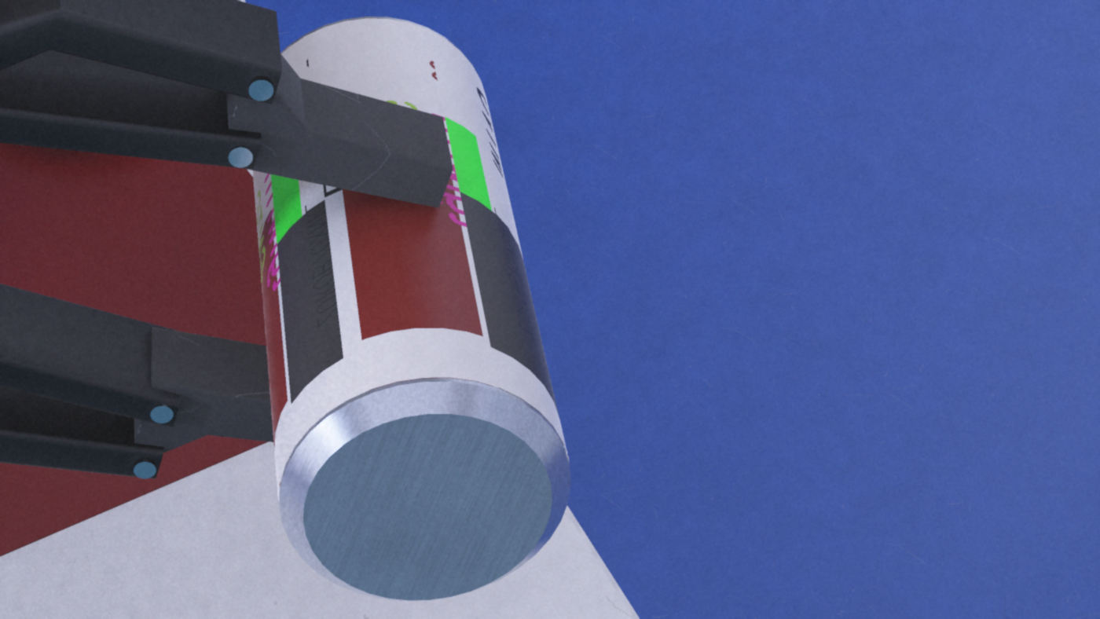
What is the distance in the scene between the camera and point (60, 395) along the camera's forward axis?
46.3 centimetres

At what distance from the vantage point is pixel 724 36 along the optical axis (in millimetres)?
1839

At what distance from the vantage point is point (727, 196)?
170.4 centimetres

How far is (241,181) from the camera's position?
0.648 meters

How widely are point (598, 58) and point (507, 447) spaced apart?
1.419m

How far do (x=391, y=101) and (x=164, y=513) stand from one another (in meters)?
0.136

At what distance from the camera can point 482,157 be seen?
1.581 feet

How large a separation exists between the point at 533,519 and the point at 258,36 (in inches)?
4.03

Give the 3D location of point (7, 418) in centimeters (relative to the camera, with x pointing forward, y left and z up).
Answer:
(47.2, 10.9, -2.2)

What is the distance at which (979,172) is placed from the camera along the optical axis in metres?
1.725

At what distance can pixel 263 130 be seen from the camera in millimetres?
437

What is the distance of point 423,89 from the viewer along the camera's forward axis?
1.602 feet

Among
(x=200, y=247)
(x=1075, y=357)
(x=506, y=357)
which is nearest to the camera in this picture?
(x=506, y=357)

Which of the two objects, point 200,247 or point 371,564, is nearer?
point 371,564

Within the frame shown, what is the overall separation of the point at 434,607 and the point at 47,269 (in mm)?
155

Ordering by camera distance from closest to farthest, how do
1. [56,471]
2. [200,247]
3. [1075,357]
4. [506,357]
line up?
[506,357] < [56,471] < [200,247] < [1075,357]

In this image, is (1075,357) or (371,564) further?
(1075,357)

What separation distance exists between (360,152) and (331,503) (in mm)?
69

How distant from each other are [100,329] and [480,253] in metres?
0.085

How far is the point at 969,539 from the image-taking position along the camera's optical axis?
1475 millimetres

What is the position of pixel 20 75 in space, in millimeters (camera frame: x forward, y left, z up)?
(433, 98, 43)

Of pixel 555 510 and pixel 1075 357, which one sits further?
pixel 1075 357

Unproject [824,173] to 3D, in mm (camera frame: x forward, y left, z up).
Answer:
(1723, -201, 100)
